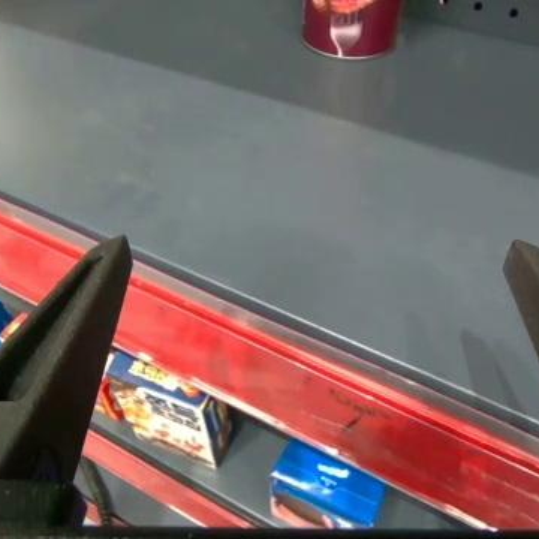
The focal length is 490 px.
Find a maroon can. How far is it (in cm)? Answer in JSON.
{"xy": [352, 23], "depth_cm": 29.8}
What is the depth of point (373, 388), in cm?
17.2
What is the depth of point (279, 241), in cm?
21.1
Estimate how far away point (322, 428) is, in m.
0.184
